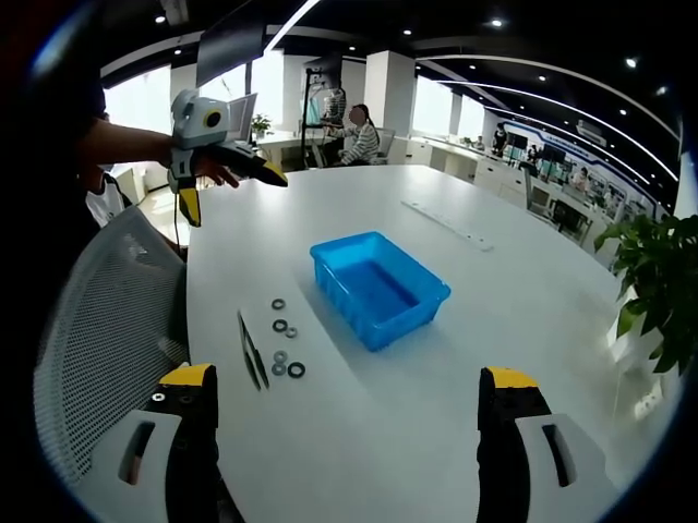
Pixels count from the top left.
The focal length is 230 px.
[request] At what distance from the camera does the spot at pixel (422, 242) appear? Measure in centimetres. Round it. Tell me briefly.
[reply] The distance from the camera to the spot at pixel (422, 242) is 47 cm.
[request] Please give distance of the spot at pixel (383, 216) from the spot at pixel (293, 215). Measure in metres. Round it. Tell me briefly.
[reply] Between the spot at pixel (383, 216) and the spot at pixel (293, 215), the distance is 0.22 m.
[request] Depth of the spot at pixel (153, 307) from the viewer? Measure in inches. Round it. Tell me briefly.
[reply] From the lens, the spot at pixel (153, 307) is about 9 in away.
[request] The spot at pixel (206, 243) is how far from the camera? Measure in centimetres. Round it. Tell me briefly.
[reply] Seen from the camera, the spot at pixel (206, 243) lies at a depth of 42 cm.
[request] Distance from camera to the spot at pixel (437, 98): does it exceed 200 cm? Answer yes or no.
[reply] yes
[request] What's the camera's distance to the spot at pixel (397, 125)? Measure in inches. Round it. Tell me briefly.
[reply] The estimated depth of the spot at pixel (397, 125) from the camera is 152 in.
